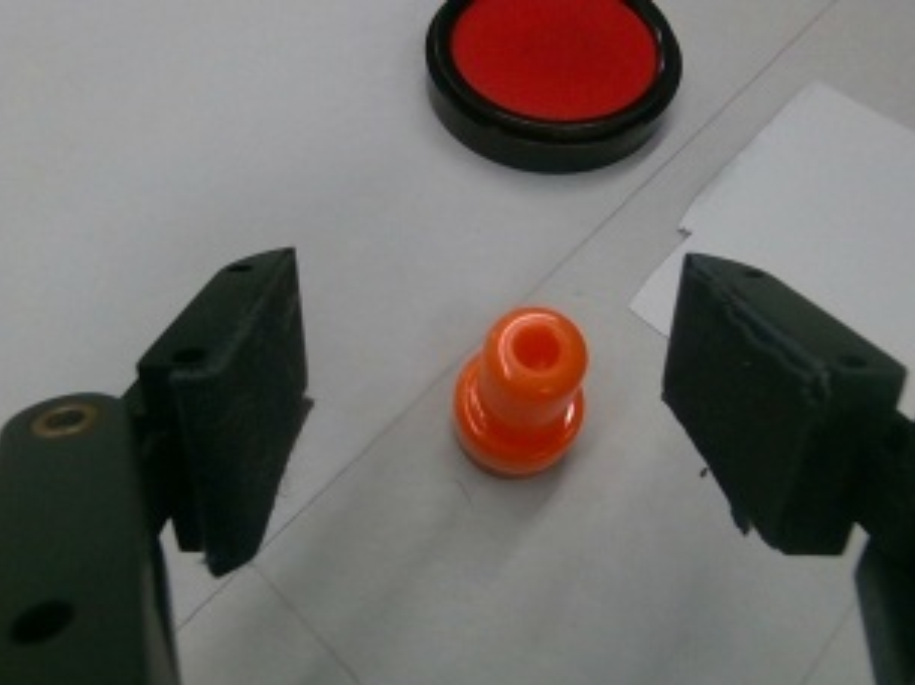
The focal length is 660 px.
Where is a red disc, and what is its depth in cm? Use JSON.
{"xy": [557, 58], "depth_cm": 17.4}
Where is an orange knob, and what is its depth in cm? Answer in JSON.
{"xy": [517, 396], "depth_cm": 11.0}
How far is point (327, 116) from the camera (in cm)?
17.9
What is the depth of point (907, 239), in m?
0.165
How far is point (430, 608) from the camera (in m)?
0.126
